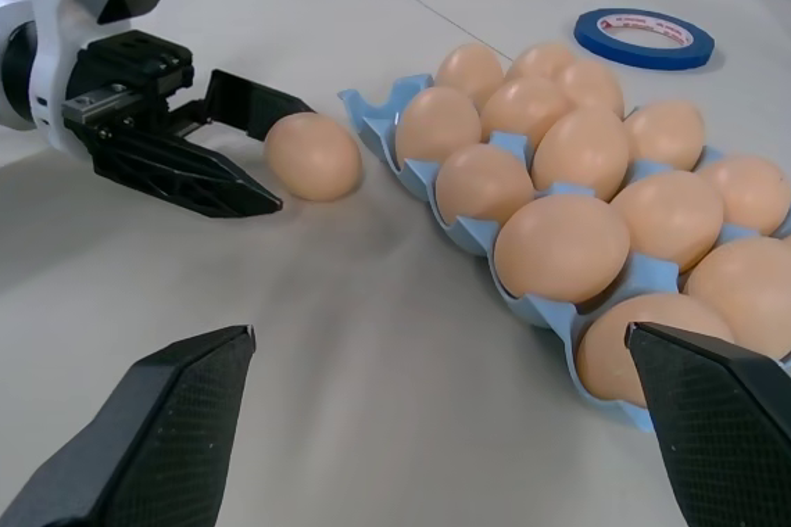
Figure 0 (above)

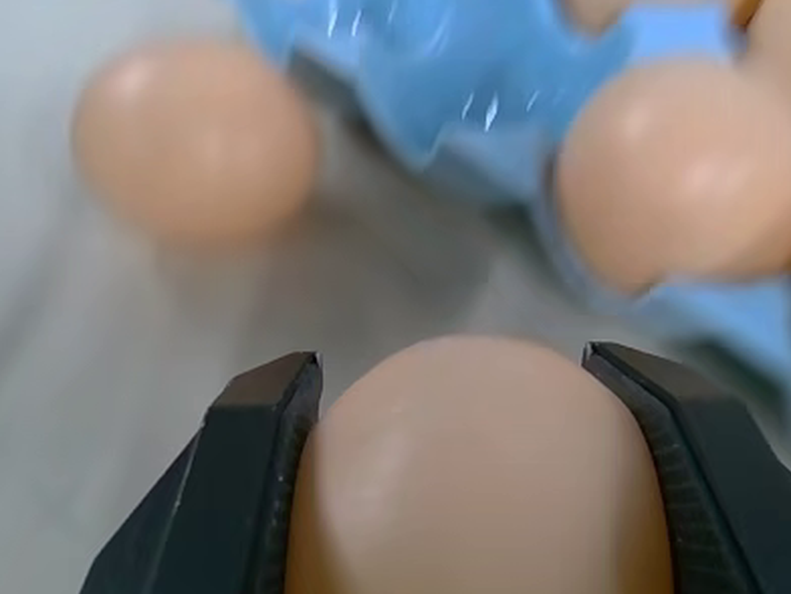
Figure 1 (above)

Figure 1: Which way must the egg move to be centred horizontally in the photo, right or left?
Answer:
right
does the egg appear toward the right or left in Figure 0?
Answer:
right
